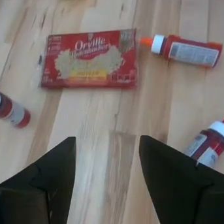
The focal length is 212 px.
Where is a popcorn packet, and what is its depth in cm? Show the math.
Position in the image: (89, 59)
Edge pixels: (44, 59), (136, 58)
Apparent span = √((136 − 44)² + (59 − 58)²) = 92 px
Physical span ≈ 15.8 cm
Distance from the camera = focal length × physical span / apparent span = 212 × 15.8 / 92 = 36.4 cm
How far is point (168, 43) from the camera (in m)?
0.32
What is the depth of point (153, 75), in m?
0.34
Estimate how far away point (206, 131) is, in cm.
26.9
